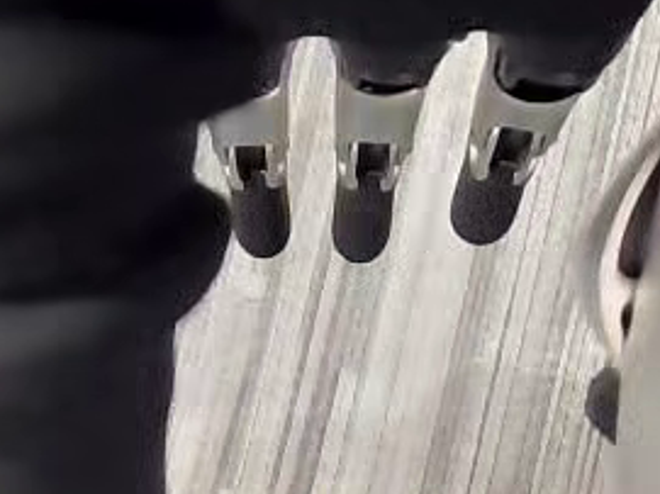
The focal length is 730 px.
Is the point at <558, 412> at less than 100 centimetres from the camera? Write 1 for yes and 0 for no. Answer: 1
The point at <45, 417> or the point at <502, 485>: which one is nearer the camera? Answer: point at <45, 417>
Does the point at <585, 358> lie beyond 70 centimetres of the camera? Write 1 for yes and 0 for no. Answer: 0
I need to know: is the point at <454, 271> nearer the camera than the point at <174, 261> is? Write 1 for yes and 0 for no. Answer: 0
From this vantage point, how far off is the point at <191, 478> in centimetres? Leave out the unit. Answer: 67.6
Please estimate how far the point at <45, 417> lies from the point at <558, 412>. Report lengths in centimetres. Leave out the unit. Answer: 52.0
